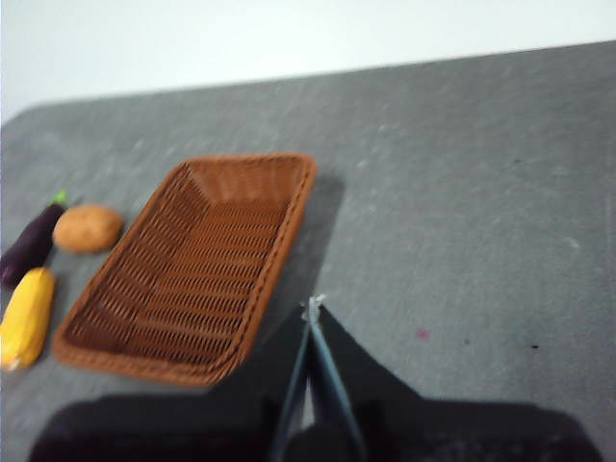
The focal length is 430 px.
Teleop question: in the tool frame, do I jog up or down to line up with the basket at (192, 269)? down
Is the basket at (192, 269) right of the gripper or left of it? left
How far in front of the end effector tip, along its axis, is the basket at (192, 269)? 32.4 cm
